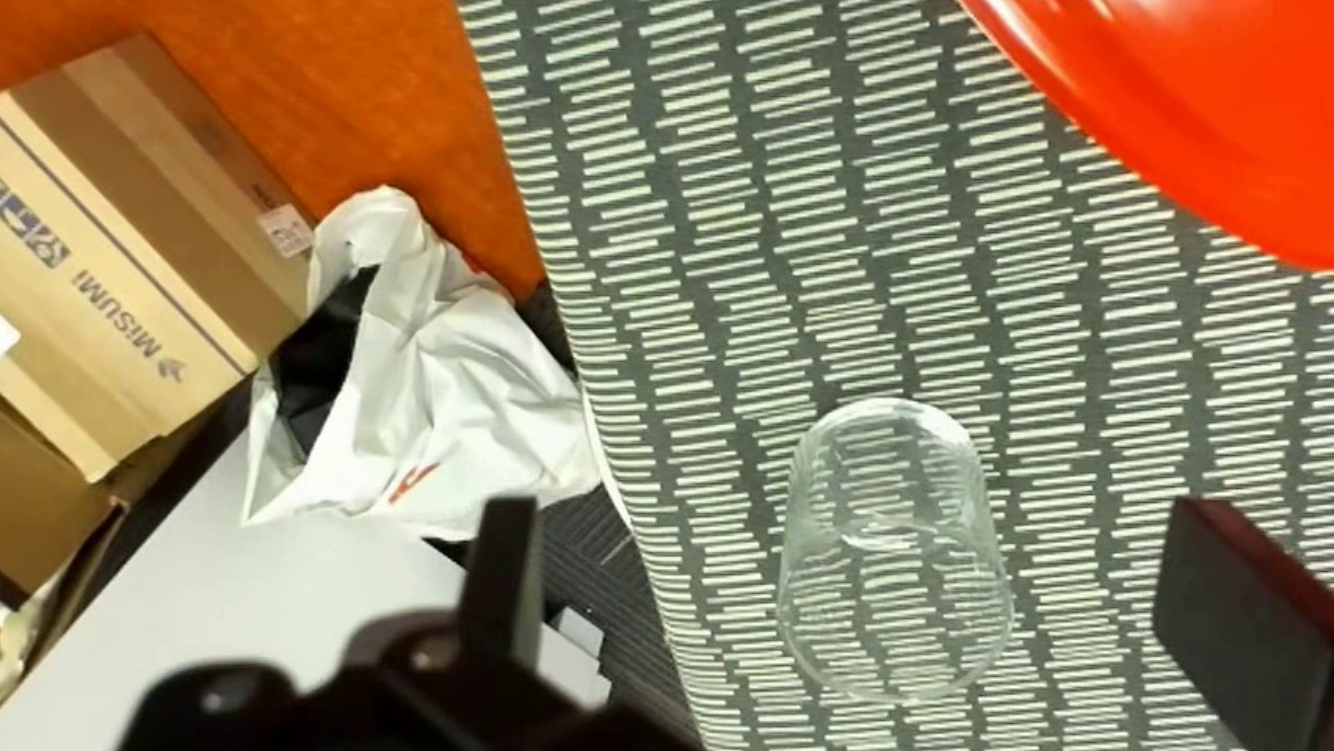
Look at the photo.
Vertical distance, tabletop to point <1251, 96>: 0 millimeters
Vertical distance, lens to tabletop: 403 millimeters
